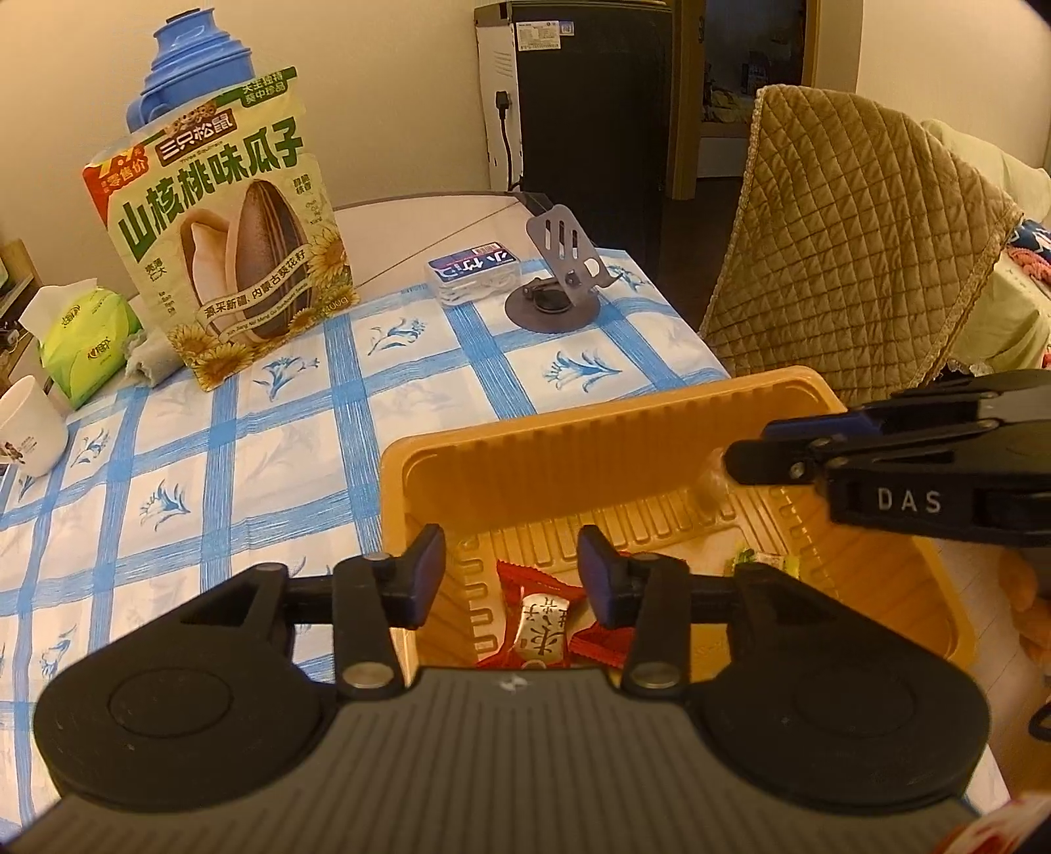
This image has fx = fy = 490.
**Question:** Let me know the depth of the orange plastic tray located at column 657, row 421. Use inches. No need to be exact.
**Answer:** 11 inches.

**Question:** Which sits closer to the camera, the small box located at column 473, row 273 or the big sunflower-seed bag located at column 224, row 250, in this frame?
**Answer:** The big sunflower-seed bag.

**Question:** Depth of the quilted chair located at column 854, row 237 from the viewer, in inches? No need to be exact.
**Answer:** 21 inches.

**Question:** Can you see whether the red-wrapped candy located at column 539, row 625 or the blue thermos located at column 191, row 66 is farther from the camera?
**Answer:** The blue thermos.

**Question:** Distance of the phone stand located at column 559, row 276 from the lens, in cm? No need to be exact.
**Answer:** 39 centimeters.

